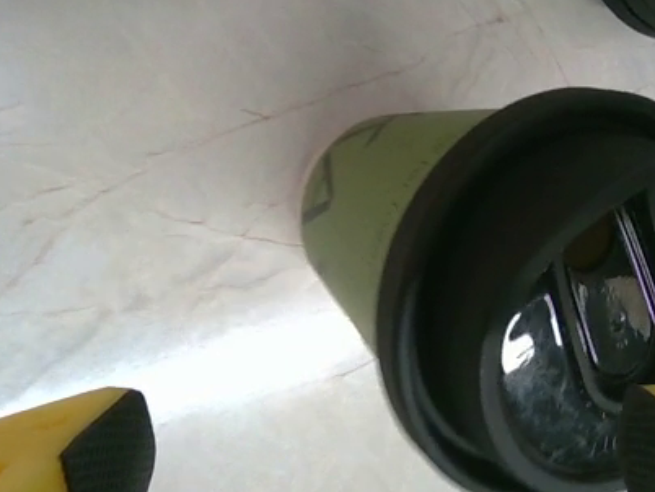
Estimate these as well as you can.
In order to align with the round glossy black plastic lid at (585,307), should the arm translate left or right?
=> right
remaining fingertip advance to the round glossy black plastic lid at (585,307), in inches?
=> 1.0in
